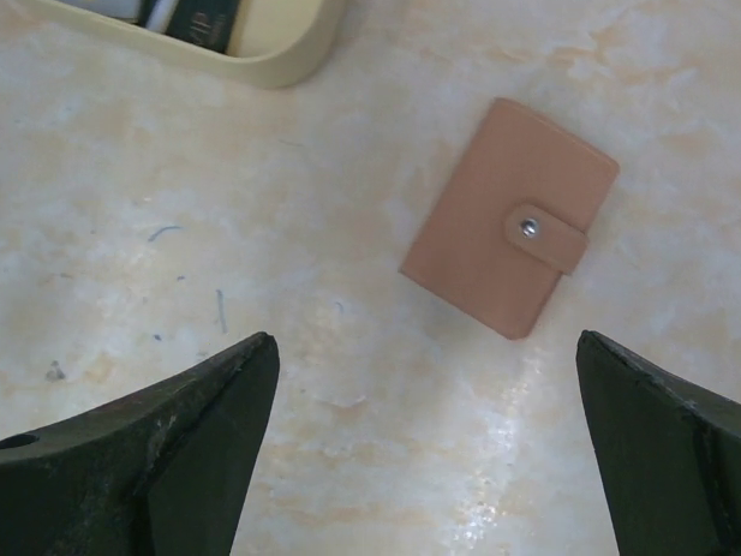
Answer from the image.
Relative to my fingers, the card holder located at column 499, row 244 is on my right.
The axial distance from the jaws to the card holder located at column 499, row 244 is 0.10 m.
